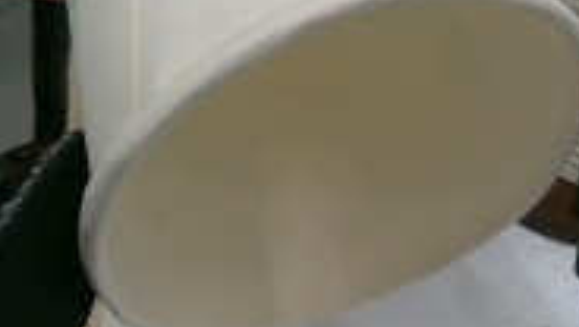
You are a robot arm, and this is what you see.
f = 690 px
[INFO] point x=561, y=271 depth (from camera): 0.257 meters.
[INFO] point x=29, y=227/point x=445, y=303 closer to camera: Point x=29, y=227.
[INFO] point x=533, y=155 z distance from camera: 0.097 meters.
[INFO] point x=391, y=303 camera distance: 0.252 meters.
